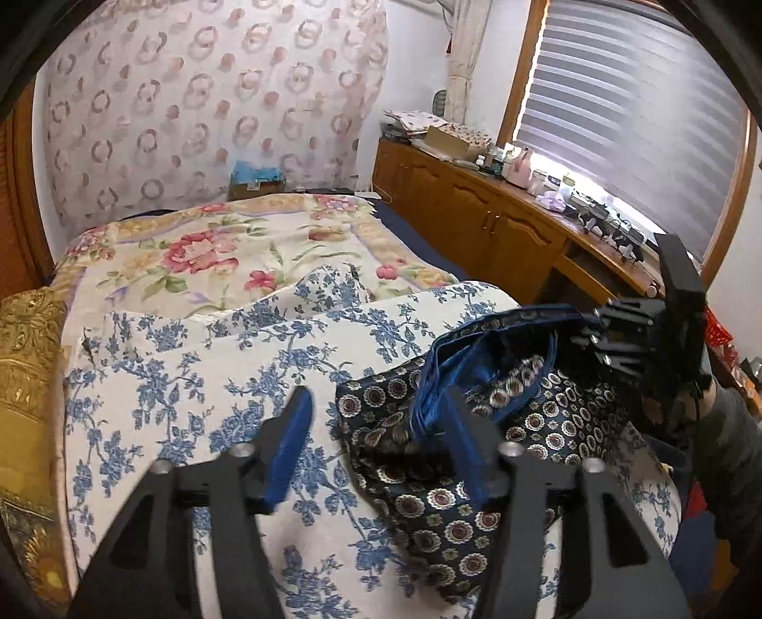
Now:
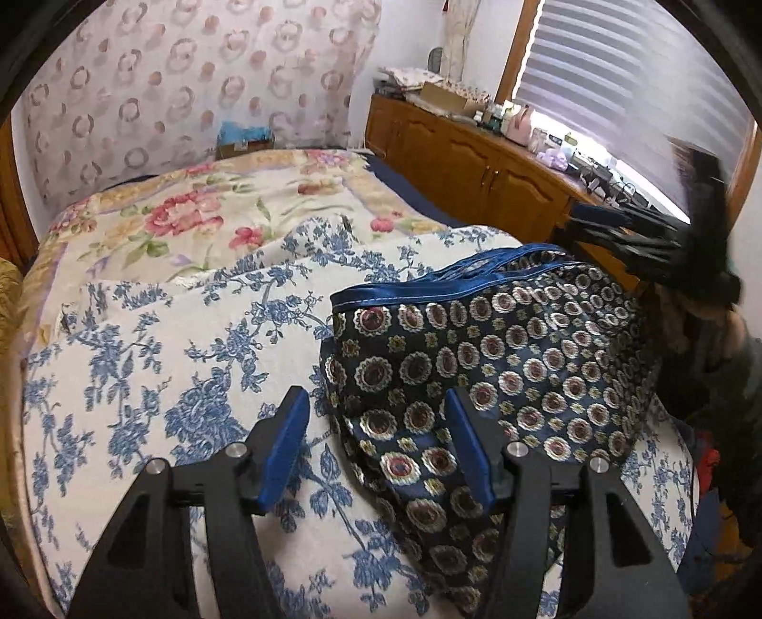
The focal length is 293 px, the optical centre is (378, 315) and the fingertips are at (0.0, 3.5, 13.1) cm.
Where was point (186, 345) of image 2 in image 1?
[226, 382]
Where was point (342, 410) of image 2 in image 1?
[351, 434]
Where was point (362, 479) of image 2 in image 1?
[364, 485]
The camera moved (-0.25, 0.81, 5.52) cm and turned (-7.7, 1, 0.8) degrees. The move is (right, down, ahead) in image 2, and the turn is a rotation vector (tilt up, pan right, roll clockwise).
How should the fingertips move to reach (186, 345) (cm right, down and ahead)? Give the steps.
In image 1: (226, 382)
Lens distortion: too large to triangulate
Estimated depth ~ 16.3 cm
Right of the camera ~ -12.7 cm
Down from the camera ~ 2.0 cm
From the fingertips = (right, down, depth) - fingertips = (-12.7, 2.0, 16.3) - (0.0, 3.5, 13.1) = (-12.7, -1.5, 3.2) cm
Is that point where the fingertips would close? no
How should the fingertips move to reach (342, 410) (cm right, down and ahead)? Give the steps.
In image 1: (351, 434)
Lens distortion: too large to triangulate
Estimated depth ~ 13.6 cm
Right of the camera ~ -1.7 cm
Down from the camera ~ 4.6 cm
From the fingertips = (right, down, depth) - fingertips = (-1.7, 4.6, 13.6) - (0.0, 3.5, 13.1) = (-1.7, 1.1, 0.5) cm
Is that point where the fingertips would close? maybe
